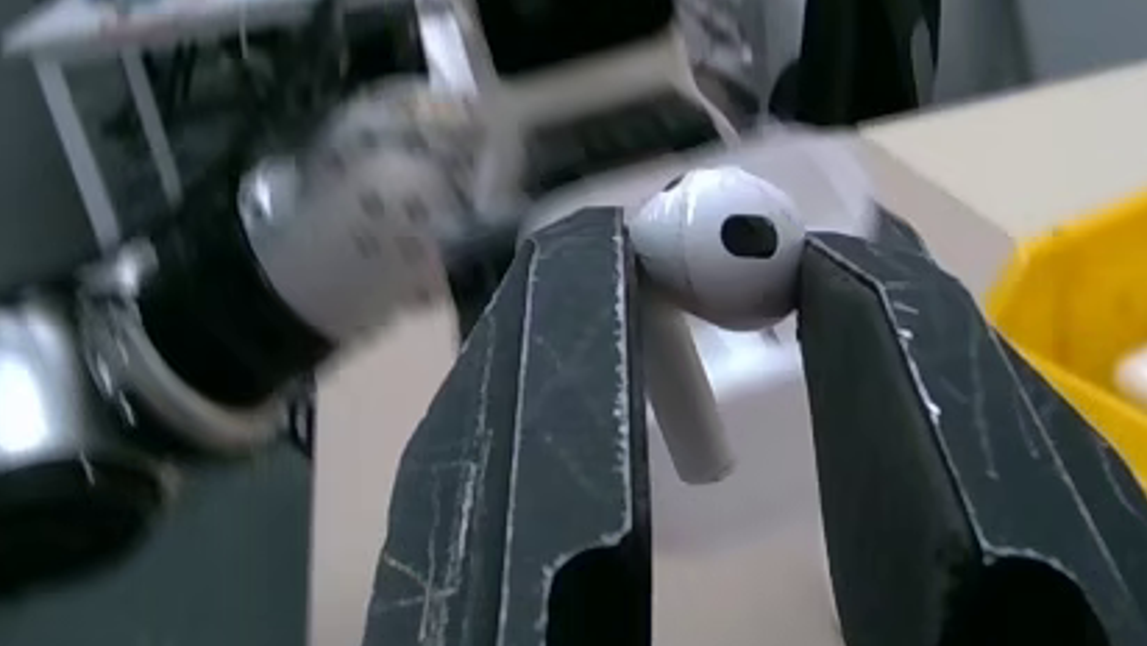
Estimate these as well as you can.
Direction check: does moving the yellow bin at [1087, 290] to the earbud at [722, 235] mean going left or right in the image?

left

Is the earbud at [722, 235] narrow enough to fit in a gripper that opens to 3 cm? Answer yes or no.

yes

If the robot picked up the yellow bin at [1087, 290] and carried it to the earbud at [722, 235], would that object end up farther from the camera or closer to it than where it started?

closer

